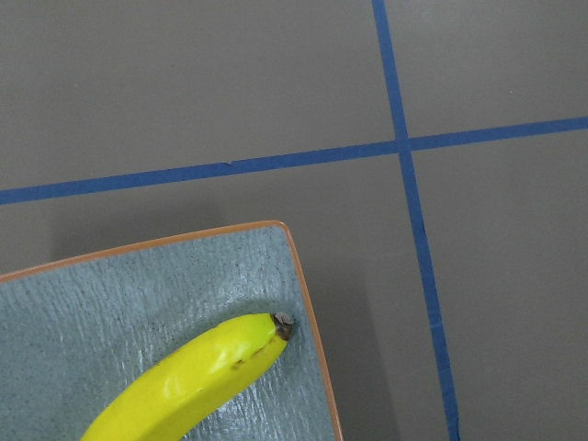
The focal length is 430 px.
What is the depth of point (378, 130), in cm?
33.3
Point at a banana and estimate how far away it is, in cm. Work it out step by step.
Position in the image: (217, 365)
Endpoints: (168, 356), (211, 412)
Size in the image = √((211 - 168)² + (412 - 356)²) = 71 px
Physical size ≈ 3.9 cm
Distance = focal length · physical size / size in the image = 430 · 3.9 / 71 = 23.6 cm
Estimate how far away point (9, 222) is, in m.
0.300
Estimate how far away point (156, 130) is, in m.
0.316
